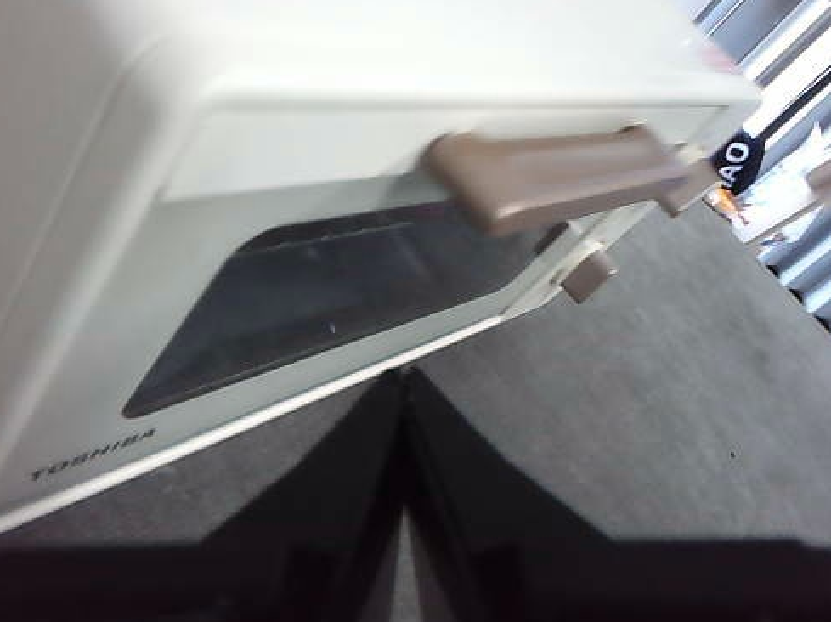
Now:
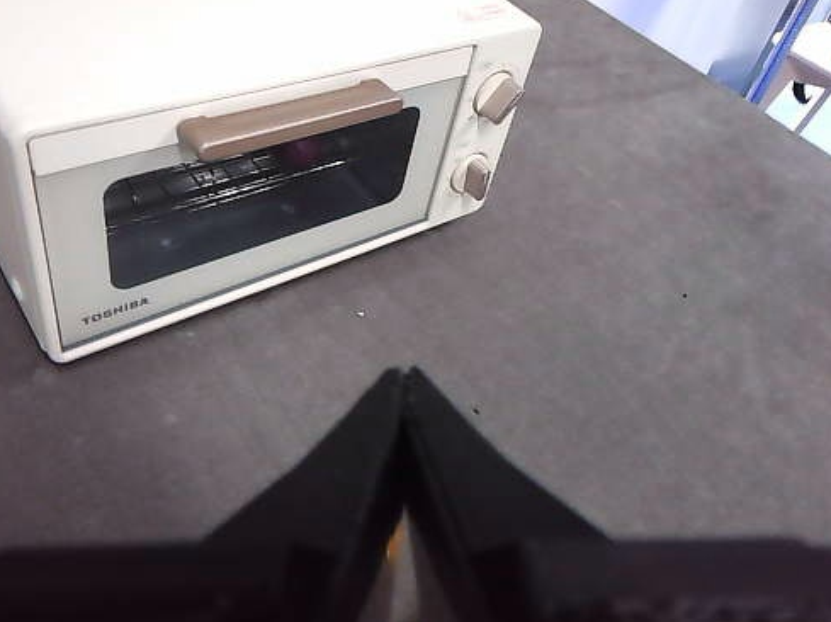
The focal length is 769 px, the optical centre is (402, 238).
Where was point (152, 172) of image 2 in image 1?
[323, 220]
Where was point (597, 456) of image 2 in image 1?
out of view
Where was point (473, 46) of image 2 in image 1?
[721, 107]
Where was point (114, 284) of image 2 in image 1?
[124, 412]
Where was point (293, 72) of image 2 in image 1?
[588, 89]
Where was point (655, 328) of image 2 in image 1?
[721, 502]
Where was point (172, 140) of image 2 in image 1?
[403, 167]
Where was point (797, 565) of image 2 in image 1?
on the gripper
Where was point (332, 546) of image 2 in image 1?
on the gripper
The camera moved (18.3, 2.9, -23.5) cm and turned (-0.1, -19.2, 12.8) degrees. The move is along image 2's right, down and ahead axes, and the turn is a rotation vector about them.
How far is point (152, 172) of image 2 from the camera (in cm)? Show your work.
In image 1: (323, 220)
Lens distortion: small
Corrected for the turn = (323, 220) rotated by (0.1, 19.2, -12.8) degrees = (580, 207)
Parallax in x = 580 - 152 = 428 px
Pixels from centre = 580 - 402 = 178 px
Depth = (focal length · move right - pixels from centre · move ahead) / parallax = (769 · 18.3 - 178 · (-23.5)) / 428 = (14072.7 - (-4183)) / 428 = 18255.7 / 428 = 42.7 cm
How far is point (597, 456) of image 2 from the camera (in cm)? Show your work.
In image 1: out of view, so can't triangulate
Estimated depth ≈ 53.3 cm
